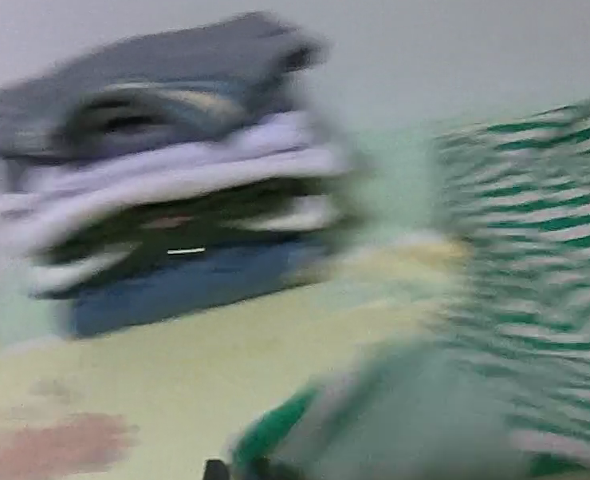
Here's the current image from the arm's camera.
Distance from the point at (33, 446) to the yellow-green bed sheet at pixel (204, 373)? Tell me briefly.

Estimated: 118 mm.

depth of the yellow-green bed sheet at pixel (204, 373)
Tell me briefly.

358 mm.

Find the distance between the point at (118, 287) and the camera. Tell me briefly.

413 mm from the camera.

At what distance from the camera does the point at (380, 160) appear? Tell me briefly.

Roughly 570 mm.

